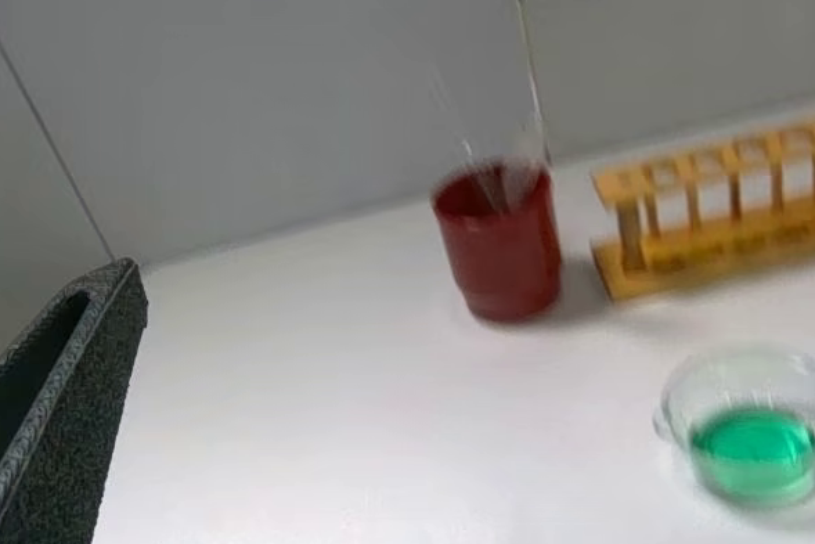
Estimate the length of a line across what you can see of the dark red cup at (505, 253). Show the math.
Actual size ≈ 11.0 cm
Endpoints: (484, 165), (522, 318)
Size in pixels = √((522 − 484)² + (318 − 165)²) = 158 px
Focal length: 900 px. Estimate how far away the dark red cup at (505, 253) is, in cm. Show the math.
Distance = focal length × actual size / size in pixels = 900 × 11.0 / 158 = 62.7 cm
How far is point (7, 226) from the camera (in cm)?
80.1
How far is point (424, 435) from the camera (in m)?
0.551
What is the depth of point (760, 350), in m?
0.515
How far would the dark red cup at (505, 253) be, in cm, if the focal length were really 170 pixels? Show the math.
Distance = focal length × actual size / size in pixels = 170 × 11.0 / 158 = 11.8 cm
